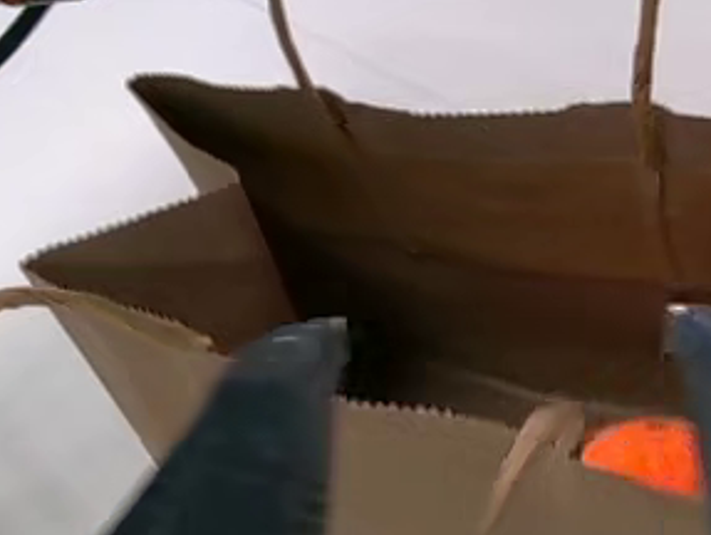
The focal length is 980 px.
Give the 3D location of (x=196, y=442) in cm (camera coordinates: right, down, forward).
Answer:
(-1.2, 1.3, 7.6)

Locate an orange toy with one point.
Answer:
[647,454]

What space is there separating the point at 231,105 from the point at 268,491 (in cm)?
21.4

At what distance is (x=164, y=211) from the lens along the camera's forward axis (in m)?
0.261

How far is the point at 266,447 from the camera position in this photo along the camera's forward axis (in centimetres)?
7.3

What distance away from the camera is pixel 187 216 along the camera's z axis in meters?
0.268

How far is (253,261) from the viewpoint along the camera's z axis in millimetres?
293

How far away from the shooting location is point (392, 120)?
249mm

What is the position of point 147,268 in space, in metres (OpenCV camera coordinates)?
(-0.054, 0.000, 0.258)

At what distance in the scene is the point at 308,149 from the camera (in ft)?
0.896

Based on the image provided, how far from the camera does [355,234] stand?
11.54 inches

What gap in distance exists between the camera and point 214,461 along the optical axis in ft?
0.238
